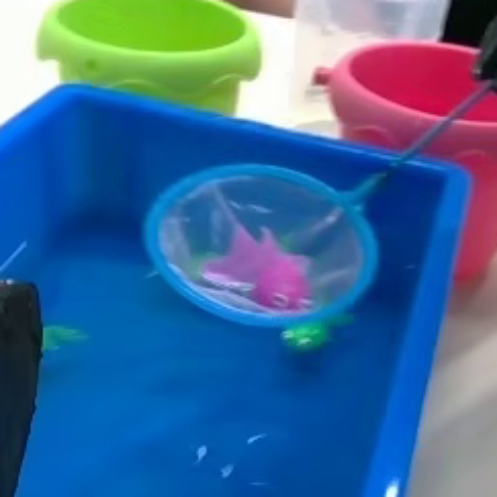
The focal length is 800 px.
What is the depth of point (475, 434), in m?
0.31
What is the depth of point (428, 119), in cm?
30.8
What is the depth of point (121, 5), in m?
0.45
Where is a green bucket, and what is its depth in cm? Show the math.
Position in the image: (176, 60)
Edge pixels: (43, 20), (259, 63)
Apparent span = √((259 − 43)² + (63 − 20)²) = 220 px
Physical span ≈ 10.8 cm
Distance = focal length × physical span ÷ apparent span = 800 × 10.8 ÷ 220 = 39.3 cm
